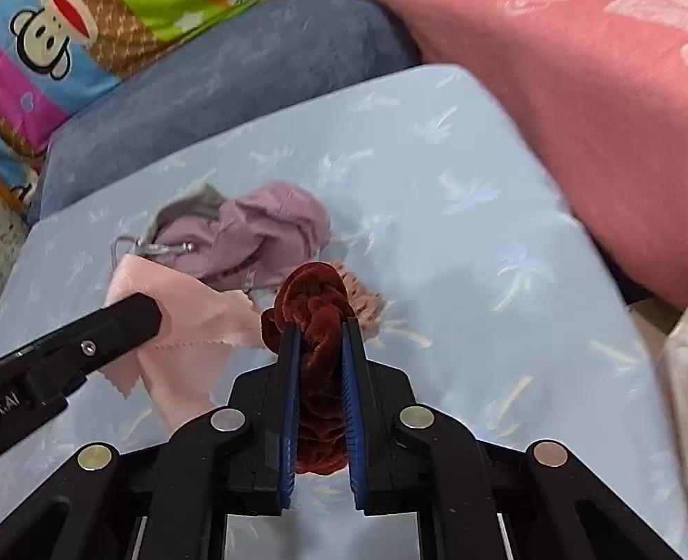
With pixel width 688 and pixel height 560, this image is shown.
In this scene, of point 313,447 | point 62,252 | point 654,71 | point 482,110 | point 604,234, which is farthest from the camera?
point 62,252

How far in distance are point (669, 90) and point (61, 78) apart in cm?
104.6

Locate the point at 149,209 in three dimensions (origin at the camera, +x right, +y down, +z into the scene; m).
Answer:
(-0.217, -0.075, 0.442)

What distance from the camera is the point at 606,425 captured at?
0.618ft

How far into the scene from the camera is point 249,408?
8.8 cm

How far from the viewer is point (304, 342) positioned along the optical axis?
0.393 feet

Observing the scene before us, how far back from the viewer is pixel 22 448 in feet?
0.98

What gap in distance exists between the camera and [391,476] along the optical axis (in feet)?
0.23

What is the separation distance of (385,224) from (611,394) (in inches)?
7.84

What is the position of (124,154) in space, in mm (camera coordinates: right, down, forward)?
(-345, -192, 593)

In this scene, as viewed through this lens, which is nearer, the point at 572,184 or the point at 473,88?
the point at 473,88

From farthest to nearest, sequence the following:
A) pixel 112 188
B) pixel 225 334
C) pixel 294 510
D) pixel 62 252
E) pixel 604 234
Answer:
pixel 112 188
pixel 62 252
pixel 604 234
pixel 294 510
pixel 225 334

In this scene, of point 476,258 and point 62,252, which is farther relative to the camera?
point 62,252

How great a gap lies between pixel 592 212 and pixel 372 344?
0.33 m

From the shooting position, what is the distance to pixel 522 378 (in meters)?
0.22

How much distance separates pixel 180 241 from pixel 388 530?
24.6 cm

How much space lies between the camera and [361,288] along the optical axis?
0.28m

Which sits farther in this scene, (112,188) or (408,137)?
(112,188)

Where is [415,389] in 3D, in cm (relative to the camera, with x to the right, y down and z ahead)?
(4.1, 6.3, 24.0)

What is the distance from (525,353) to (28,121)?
1.03 m

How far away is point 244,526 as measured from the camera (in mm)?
218

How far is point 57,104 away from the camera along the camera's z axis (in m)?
0.75

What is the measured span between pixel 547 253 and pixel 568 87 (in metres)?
0.23
